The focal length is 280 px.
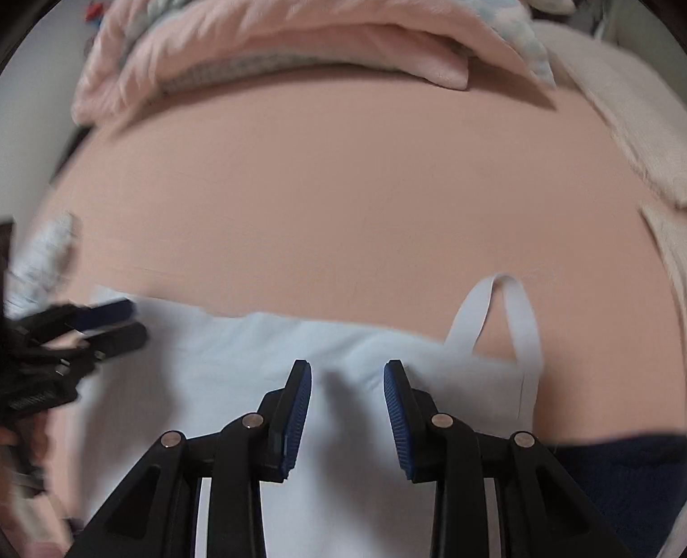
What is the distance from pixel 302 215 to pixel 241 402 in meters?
0.123

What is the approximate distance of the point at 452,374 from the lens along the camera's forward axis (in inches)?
4.57

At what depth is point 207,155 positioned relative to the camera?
0.834 ft

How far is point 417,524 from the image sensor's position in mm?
91

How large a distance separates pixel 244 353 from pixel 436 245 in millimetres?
123

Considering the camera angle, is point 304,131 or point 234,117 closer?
point 304,131

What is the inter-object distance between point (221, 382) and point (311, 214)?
4.69 inches

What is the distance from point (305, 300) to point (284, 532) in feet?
0.447

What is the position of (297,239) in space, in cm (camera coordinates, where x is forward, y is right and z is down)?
(17.5, -2.9, -2.6)

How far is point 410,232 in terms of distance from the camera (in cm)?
15.9

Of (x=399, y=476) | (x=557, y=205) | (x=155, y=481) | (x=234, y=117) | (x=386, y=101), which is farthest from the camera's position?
(x=234, y=117)

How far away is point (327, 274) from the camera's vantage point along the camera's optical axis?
0.524 ft

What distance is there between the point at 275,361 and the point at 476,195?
158mm

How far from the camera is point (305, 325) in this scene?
0.140 m

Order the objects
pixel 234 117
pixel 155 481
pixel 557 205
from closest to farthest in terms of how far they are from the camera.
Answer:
pixel 155 481
pixel 557 205
pixel 234 117

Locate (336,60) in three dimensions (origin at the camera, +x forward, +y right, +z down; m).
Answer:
(0.281, -0.011, -0.286)

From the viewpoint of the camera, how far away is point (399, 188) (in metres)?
0.175

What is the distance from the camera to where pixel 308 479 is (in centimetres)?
11.4

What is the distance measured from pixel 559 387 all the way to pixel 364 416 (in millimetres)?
104

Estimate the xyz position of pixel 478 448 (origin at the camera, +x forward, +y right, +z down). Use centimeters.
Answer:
(5.7, 3.5, 4.4)

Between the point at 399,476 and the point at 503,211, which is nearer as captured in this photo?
the point at 399,476

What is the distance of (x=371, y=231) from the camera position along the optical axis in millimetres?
165
